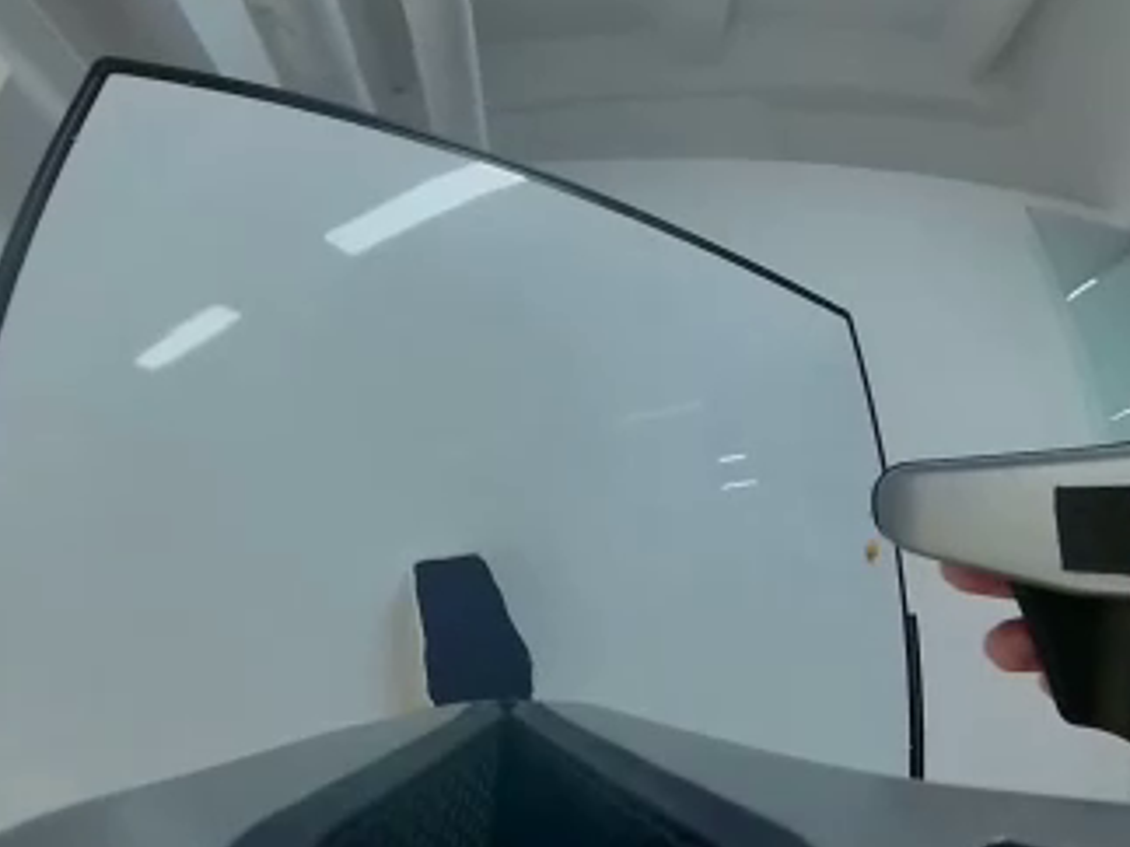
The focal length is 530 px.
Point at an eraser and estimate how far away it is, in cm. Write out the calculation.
Location: (467, 631)
Endpoints: (414, 637), (511, 625)
Size in the image = √((511 - 414)² + (637 - 625)²) = 98 px
Real size ≈ 7.0 cm
Depth = focal length · real size / size in the image = 530 · 7.0 / 98 = 37.9 cm
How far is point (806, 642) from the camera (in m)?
0.65
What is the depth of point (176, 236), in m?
0.36
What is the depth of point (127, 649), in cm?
28.6
